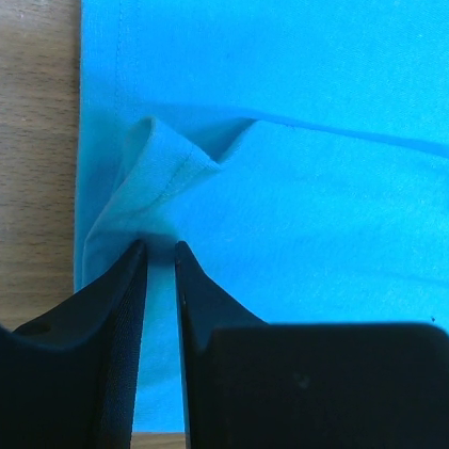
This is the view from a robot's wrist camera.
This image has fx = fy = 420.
The sideways correction needed to align the end effector with the cloth located at column 297, row 105 is 2.0 inches right.
In the gripper's forward direction, the gap from the tips to the cloth located at column 297, row 105 measures 1.5 inches.
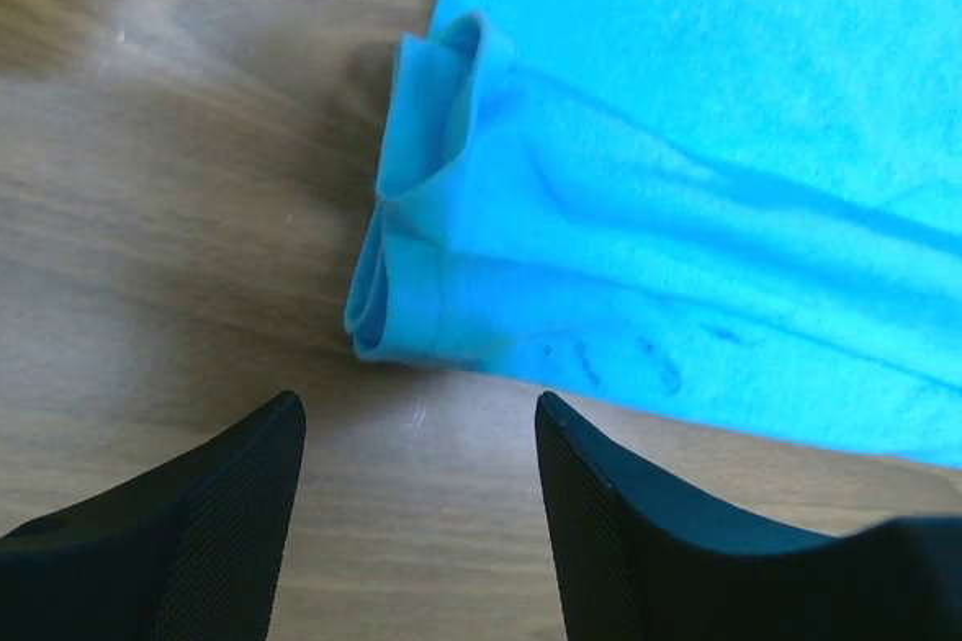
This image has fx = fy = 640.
The sideways correction needed to align the end effector with the cloth located at column 669, row 180 is 2.5 inches right.
In the gripper's forward direction, the gap from the tips to the cloth located at column 669, row 180 measures 2.0 inches.
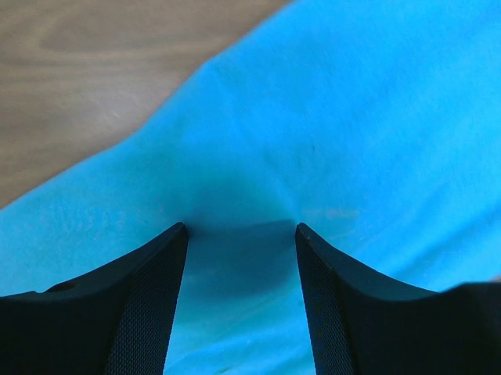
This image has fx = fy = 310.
The sideways correction needed to align the end effector with the cloth located at column 347, row 120 is 2.0 inches right.
In the gripper's forward direction, the gap from the tips to the cloth located at column 347, row 120 measures 1.3 inches.
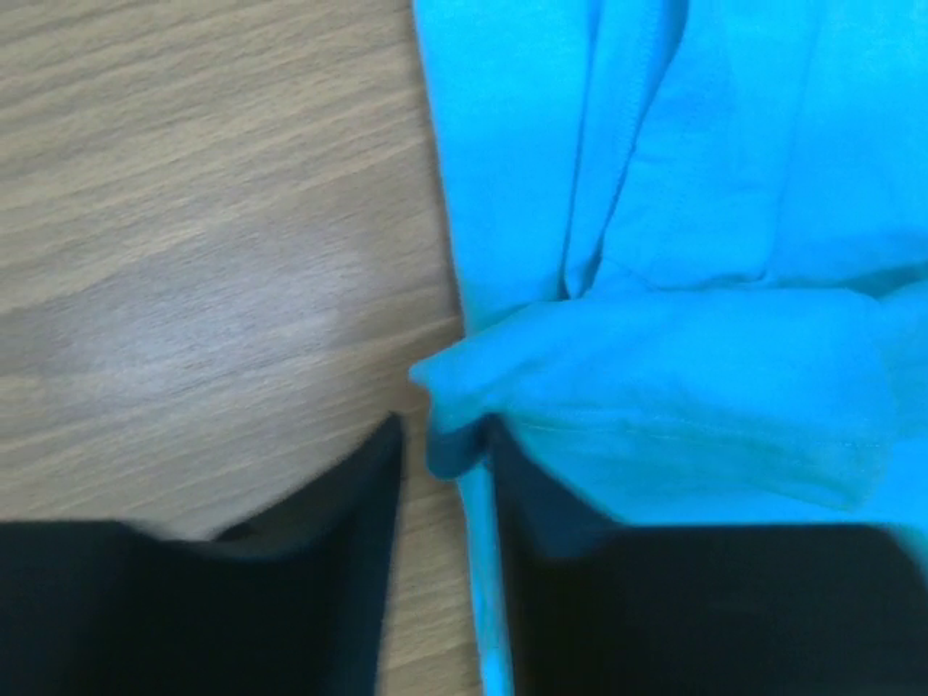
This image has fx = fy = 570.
The sideways correction needed to align the end effector with the cloth located at column 685, row 181 is 2.7 inches right.
In the gripper's forward direction, the gap from the tips to the cloth located at column 685, row 181 measures 2.4 inches.
